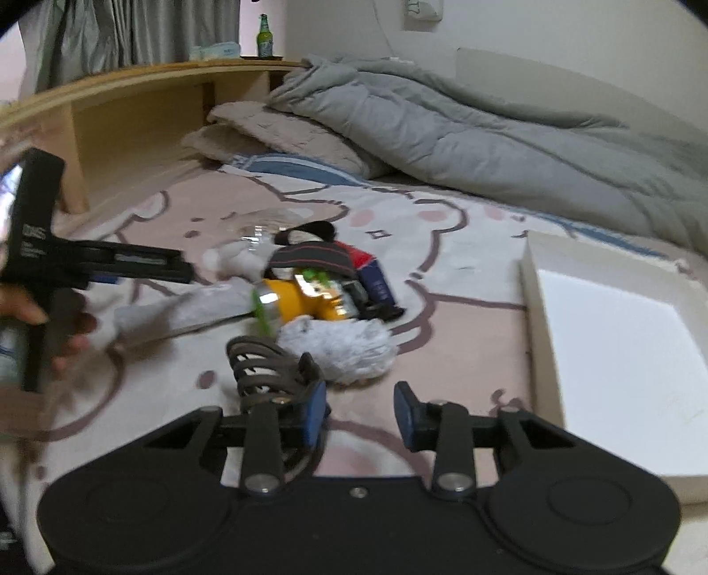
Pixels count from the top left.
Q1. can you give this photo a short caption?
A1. a pile of odds and ends on a bed

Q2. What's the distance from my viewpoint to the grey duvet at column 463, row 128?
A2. 27.5 inches

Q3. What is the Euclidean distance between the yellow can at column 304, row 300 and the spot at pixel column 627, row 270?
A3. 16.3 inches

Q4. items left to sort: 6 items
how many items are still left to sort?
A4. 6 items

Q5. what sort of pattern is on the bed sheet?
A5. it has a cartoon print with thick brownish outlines and pink patches on white and beige.

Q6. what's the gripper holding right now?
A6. nothing, it looks empty

